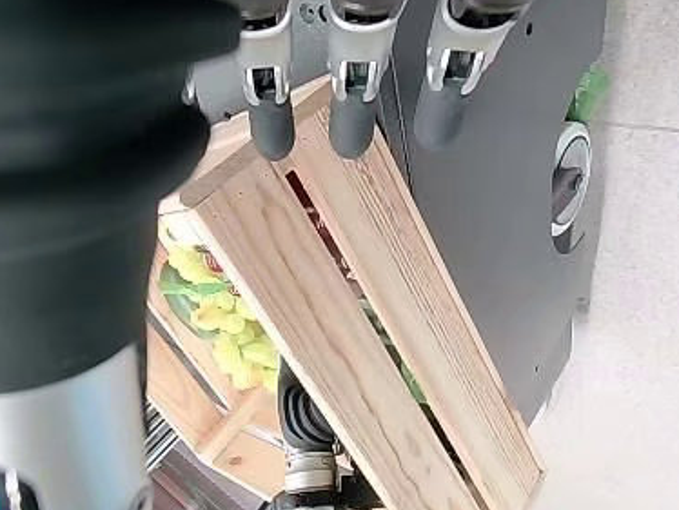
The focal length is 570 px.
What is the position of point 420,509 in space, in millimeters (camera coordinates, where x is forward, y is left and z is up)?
(355, -50, -159)

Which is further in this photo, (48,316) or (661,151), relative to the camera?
(661,151)

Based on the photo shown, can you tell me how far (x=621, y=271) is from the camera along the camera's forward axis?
85.9 cm

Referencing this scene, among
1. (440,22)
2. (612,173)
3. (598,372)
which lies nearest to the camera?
(440,22)

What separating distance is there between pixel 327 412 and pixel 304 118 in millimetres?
158

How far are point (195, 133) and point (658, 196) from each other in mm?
811

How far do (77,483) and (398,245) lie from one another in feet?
0.924

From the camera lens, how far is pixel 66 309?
60mm

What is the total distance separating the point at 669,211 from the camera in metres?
0.768

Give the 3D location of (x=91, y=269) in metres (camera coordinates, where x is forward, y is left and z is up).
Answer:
(0.060, 0.027, -0.002)

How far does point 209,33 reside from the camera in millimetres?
61

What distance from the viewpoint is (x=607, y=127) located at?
29.63 inches

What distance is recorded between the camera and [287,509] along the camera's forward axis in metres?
0.430

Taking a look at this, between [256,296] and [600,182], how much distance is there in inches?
25.62

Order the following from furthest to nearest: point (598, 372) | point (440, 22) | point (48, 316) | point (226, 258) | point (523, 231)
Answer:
1. point (598, 372)
2. point (523, 231)
3. point (226, 258)
4. point (440, 22)
5. point (48, 316)

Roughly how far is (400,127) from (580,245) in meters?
0.507

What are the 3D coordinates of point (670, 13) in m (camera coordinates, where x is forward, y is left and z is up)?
(0.654, -0.337, 0.247)

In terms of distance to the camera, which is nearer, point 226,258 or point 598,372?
point 226,258

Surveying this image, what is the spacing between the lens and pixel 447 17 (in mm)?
136

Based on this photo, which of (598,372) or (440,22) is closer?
(440,22)

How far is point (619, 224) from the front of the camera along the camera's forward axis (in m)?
0.816

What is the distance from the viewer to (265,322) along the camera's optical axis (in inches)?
11.07

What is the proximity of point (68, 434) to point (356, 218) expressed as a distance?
10.14 inches
